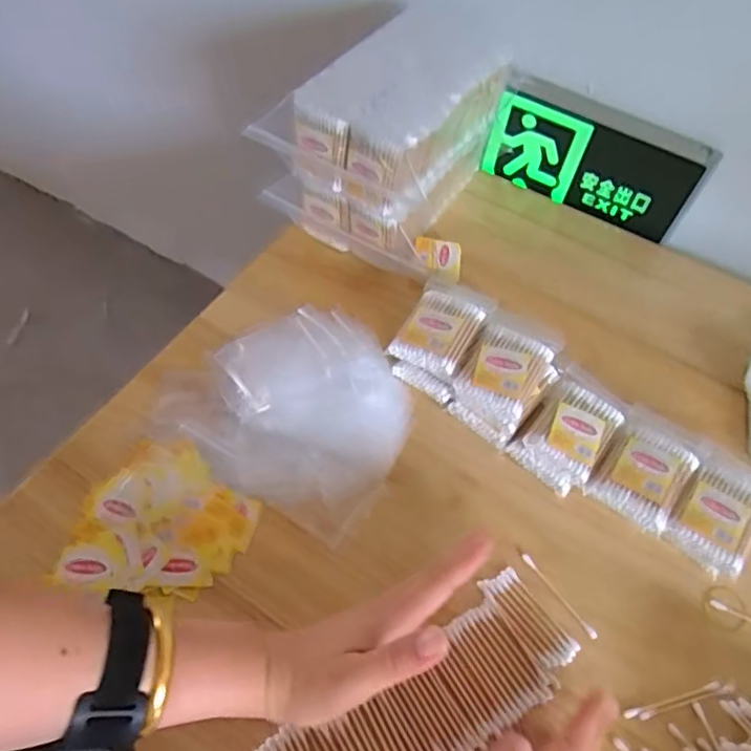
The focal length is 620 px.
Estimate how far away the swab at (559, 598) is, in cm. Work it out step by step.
Opposite edges: (517, 549), (596, 638)
Real span ≈ 8.6 cm
Apparent span = √((596 - 517)² + (638 - 549)²) = 119 px
Distance = focal length · real span / apparent span = 620 · 8.6 / 119 = 44.8 cm
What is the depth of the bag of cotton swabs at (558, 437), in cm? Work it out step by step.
Opposite edges: (601, 385), (537, 478)
Real span ≈ 9.2 cm
Apparent span = √((601 - 537)² + (478 - 385)²) = 113 px
Distance = focal length · real span / apparent span = 620 · 9.2 / 113 = 50.5 cm
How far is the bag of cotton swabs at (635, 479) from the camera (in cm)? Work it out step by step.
Opposite edges: (671, 426), (620, 515)
Real span ≈ 8.2 cm
Apparent span = √((671 - 620)² + (515 - 426)²) = 103 px
Distance = focal length · real span / apparent span = 620 · 8.2 / 103 = 49.4 cm
